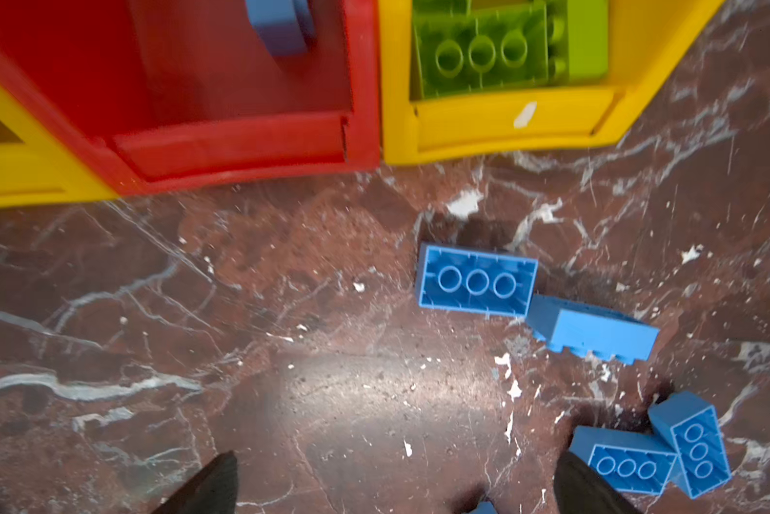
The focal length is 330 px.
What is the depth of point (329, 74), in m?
0.168
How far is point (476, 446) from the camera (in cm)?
23.4
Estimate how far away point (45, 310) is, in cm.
18.6
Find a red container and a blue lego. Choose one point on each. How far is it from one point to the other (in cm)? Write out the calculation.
Red container: pixel (233, 147), depth ≈ 13.9 cm
Blue lego: pixel (277, 24), depth ≈ 13.6 cm
Offset in the image plane ≈ 5.0 cm
Depth offset = 13.9 − 13.6 = 0.3 cm
Total distance = √(offset in the image plane² + depth offset²) = √(5.0² + 0.3²) = 5.0 cm
